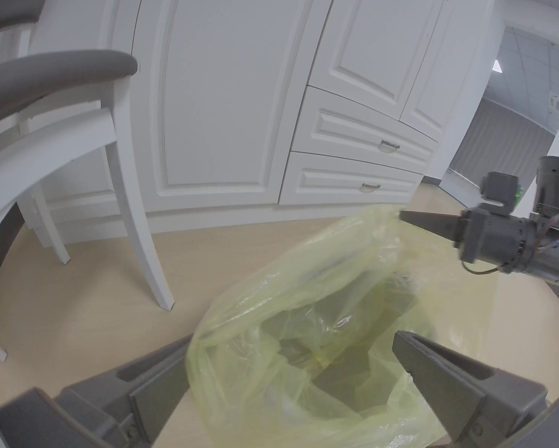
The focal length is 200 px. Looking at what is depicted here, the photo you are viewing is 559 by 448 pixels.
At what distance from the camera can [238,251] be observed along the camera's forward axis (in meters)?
0.56

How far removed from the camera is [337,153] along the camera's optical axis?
0.60 meters

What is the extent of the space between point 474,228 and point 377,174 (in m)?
0.68

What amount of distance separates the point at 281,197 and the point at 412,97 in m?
0.61

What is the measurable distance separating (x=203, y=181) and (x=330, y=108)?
0.40 m

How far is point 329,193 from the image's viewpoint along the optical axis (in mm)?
704

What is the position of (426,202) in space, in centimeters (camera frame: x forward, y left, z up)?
(132.2, -117.9, 19.1)

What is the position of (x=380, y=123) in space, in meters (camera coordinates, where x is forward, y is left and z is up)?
(0.578, -0.336, 0.351)

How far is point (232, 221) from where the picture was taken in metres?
0.64

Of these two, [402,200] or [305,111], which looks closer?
[305,111]

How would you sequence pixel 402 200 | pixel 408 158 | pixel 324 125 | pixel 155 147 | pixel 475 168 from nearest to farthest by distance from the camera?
pixel 155 147, pixel 324 125, pixel 408 158, pixel 402 200, pixel 475 168

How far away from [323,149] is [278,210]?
252mm

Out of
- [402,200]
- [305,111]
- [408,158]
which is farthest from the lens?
[402,200]

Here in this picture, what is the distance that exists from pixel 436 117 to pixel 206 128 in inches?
35.41

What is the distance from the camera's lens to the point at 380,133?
1.978 feet

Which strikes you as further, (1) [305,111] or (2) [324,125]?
(2) [324,125]

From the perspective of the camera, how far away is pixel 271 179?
0.58 meters

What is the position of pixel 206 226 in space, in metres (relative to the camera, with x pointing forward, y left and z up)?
(0.612, 0.231, -0.005)

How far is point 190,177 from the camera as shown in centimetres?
48.9

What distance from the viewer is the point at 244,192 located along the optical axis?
1.899 feet

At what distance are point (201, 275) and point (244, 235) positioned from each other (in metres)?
0.20

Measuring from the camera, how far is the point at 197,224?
1.943 feet

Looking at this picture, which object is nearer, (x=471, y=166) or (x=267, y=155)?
(x=267, y=155)
